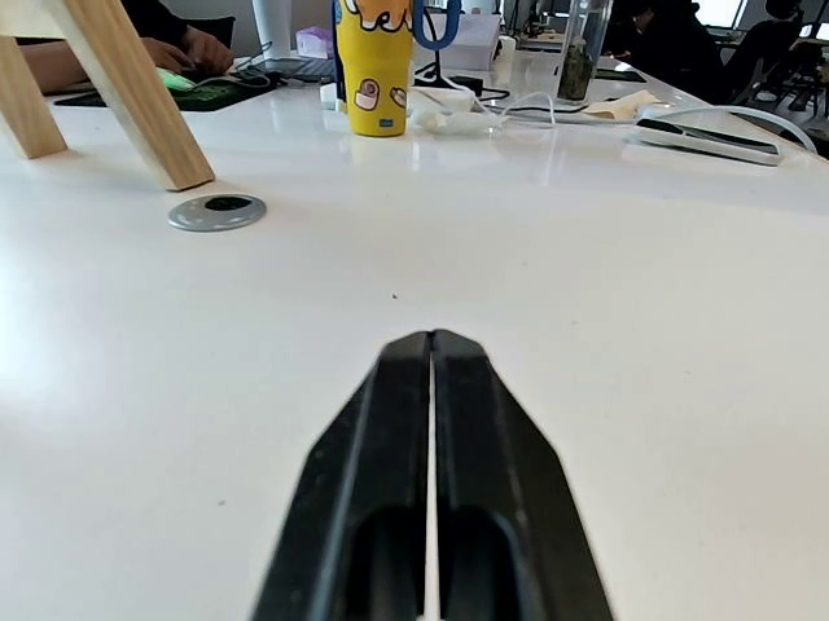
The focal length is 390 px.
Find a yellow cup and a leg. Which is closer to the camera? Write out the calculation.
Yellow cup: at (372, 26), depth: about 39.4 cm
Leg: at (101, 38), depth: about 22.6 cm
Compare the depths: 22.6 < 39.4
Closer to the camera: leg
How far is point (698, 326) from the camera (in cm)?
18.2
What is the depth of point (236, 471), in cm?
11.3
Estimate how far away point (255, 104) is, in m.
0.59
